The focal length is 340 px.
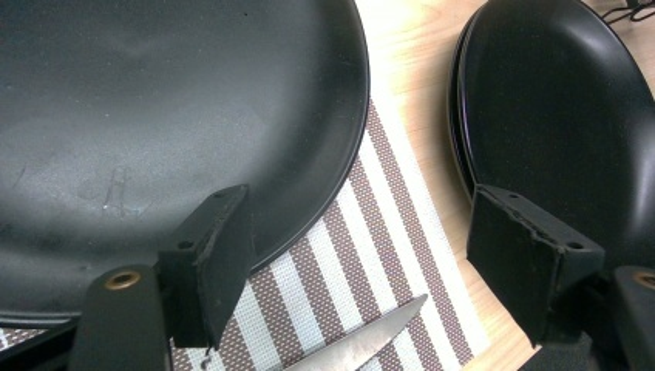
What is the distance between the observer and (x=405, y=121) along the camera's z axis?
20.6 centimetres

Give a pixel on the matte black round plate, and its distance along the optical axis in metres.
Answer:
[155, 116], 0.142 metres

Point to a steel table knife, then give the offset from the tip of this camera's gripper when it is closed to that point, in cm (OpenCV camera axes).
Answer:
(363, 343), offset (0.9, 7.3, 5.6)

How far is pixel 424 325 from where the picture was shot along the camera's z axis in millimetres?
188

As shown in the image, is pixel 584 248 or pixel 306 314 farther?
pixel 306 314

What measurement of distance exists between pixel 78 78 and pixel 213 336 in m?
0.123

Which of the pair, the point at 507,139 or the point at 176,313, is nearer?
the point at 176,313

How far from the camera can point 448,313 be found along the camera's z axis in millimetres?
196

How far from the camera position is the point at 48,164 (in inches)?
4.88

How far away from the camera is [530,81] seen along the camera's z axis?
238 mm

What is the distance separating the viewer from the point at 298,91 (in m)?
0.167

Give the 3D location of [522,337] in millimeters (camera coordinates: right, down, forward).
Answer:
(127, 99, 217)

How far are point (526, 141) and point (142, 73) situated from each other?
0.231m

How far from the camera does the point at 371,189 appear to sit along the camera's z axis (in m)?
0.188

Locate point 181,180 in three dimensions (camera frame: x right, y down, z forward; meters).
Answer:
(-0.062, -0.002, 0.142)

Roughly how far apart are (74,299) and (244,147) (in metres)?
0.084

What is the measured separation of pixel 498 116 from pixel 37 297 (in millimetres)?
244

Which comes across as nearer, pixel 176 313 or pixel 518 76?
pixel 176 313

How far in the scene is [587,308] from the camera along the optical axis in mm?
67
